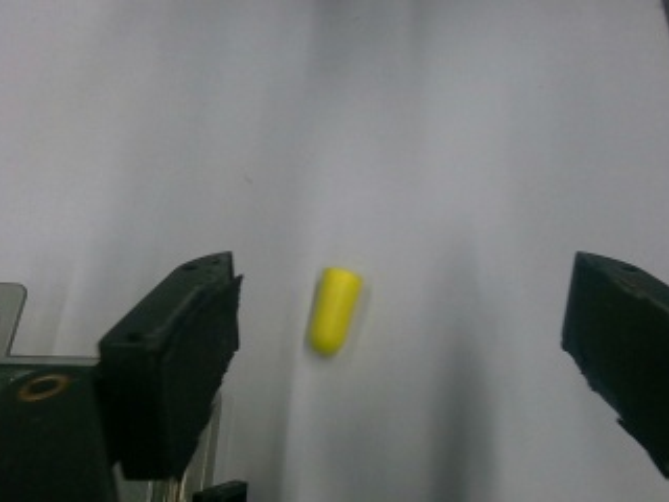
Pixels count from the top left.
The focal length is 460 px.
Which of the spot at pixel (x=456, y=63) or the spot at pixel (x=70, y=406) is the shorter distance from the camera?
the spot at pixel (x=70, y=406)
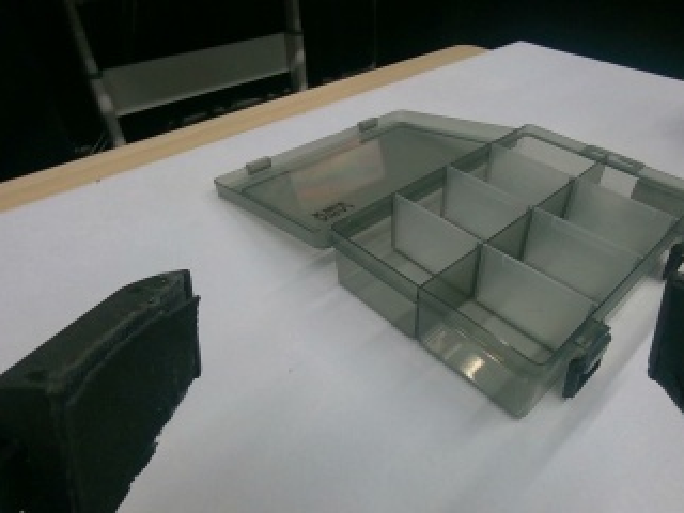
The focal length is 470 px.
Which of the spot at pixel (x=13, y=105) or the spot at pixel (x=167, y=219) is the shorter distance from the camera?
the spot at pixel (x=167, y=219)
